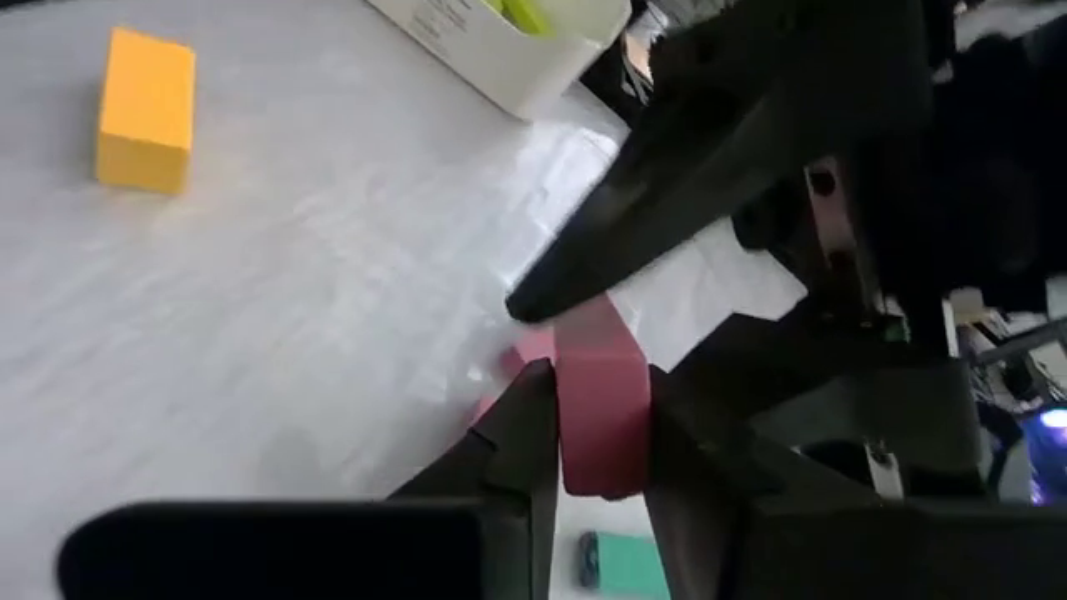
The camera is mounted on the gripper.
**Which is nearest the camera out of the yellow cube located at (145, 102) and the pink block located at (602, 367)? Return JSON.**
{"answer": "pink block"}

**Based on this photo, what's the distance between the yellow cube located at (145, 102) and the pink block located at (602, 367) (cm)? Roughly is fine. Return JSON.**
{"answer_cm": 23}

